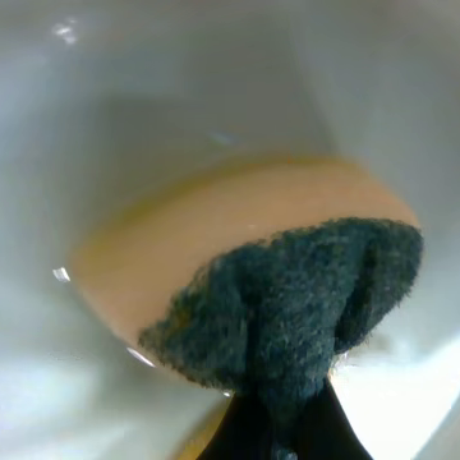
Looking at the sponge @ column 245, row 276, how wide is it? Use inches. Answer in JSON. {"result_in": 2.0}
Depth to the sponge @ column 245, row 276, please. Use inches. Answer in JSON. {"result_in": 3.0}
